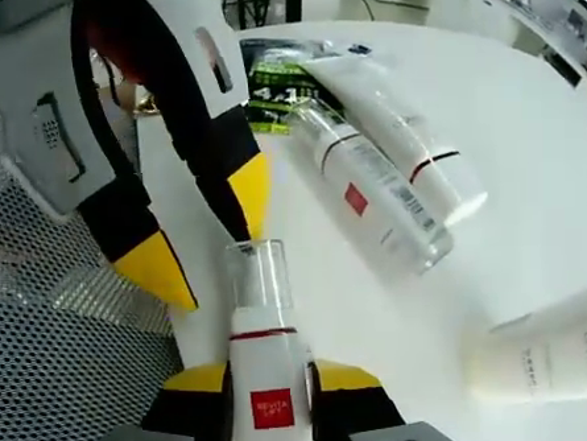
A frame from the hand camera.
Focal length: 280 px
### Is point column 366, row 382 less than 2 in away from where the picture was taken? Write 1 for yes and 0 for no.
0

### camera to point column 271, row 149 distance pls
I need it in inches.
It's roughly 7.2 in from the lens.

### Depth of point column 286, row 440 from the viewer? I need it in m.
About 0.079 m.

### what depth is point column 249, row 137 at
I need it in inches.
Depth: 4.2 in.

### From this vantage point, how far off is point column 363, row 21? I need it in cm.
Close to 32.4 cm.

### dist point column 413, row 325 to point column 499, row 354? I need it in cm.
It's about 5.2 cm.

